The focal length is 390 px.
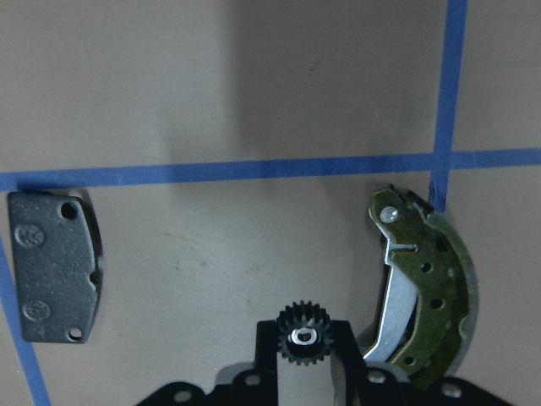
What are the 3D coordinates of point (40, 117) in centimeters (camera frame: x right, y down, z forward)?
(-10.9, -4.1, 18.3)

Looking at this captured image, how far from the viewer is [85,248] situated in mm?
198

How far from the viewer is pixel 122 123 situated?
0.19m

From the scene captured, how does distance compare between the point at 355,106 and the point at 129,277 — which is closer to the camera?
the point at 355,106

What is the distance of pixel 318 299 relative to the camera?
232 mm

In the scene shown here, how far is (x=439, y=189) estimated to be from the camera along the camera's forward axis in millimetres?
214

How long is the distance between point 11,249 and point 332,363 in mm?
171

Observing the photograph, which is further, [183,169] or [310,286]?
[310,286]

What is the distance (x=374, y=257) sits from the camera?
22.5 cm

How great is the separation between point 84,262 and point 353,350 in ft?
0.47

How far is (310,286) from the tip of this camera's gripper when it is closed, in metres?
0.07

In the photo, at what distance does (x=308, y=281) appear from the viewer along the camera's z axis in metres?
0.23

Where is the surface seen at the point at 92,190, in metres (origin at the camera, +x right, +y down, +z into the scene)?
(-0.091, -0.007, 0.198)

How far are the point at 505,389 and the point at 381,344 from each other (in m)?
0.11

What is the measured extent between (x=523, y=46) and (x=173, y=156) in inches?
7.11

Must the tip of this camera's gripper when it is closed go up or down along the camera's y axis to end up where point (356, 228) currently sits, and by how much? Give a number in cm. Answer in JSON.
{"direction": "up", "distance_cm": 4.4}

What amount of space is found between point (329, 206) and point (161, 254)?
0.09m

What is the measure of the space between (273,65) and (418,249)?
11.9 centimetres

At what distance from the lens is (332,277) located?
22.7 cm

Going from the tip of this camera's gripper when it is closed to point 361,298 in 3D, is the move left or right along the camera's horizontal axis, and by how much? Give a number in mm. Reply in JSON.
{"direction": "right", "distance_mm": 40}

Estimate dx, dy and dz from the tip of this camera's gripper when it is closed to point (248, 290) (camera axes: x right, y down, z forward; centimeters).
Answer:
(-2.6, -0.8, 6.6)

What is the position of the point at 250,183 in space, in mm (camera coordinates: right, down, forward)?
(-11, -11, 204)

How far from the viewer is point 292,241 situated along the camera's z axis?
0.22 metres

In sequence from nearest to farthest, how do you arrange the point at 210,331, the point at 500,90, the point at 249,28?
the point at 249,28 < the point at 500,90 < the point at 210,331

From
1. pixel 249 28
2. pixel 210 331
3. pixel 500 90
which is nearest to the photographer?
pixel 249 28

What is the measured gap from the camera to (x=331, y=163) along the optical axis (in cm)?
20.4

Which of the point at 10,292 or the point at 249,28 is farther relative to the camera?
the point at 10,292
